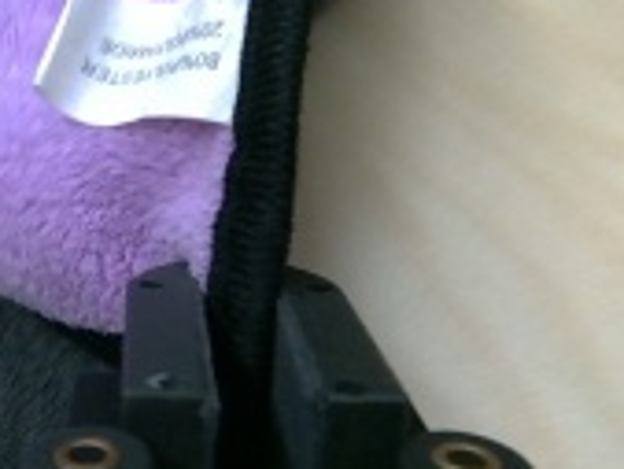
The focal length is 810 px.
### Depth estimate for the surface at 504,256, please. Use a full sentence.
The estimated depth of the surface at 504,256 from the camera is 16.8 centimeters.

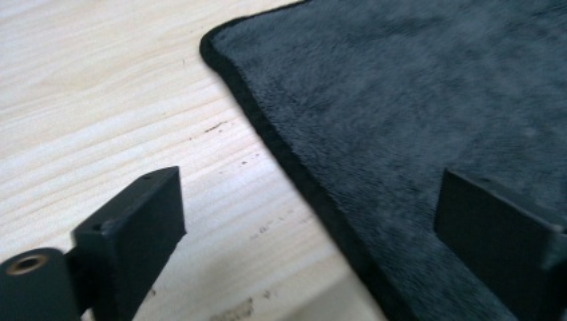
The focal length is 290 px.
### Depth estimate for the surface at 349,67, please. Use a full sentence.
The estimated depth of the surface at 349,67 from the camera is 17.4 centimeters.

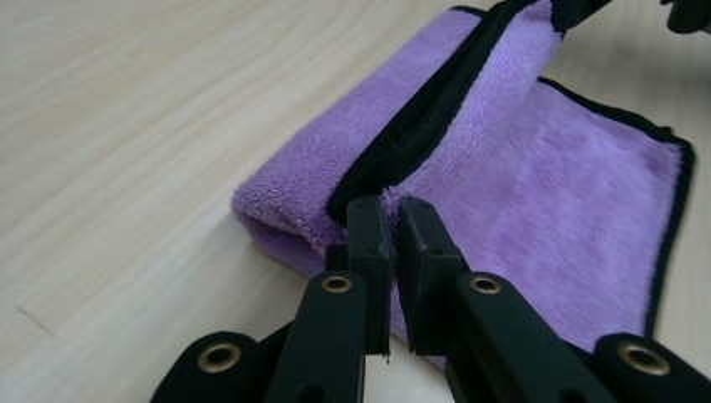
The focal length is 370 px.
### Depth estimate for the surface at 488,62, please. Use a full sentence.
The estimated depth of the surface at 488,62 from the camera is 18.0 centimeters.

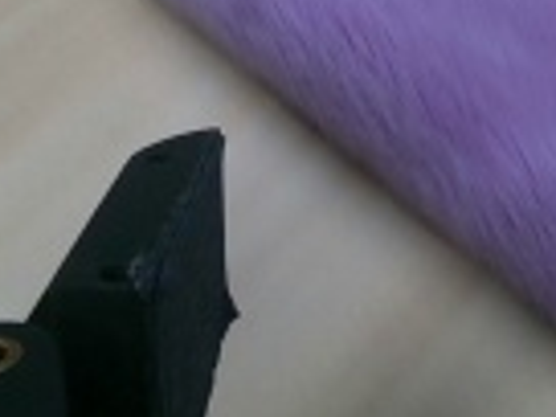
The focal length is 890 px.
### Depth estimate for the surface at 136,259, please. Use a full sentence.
The estimated depth of the surface at 136,259 from the camera is 7.7 centimeters.

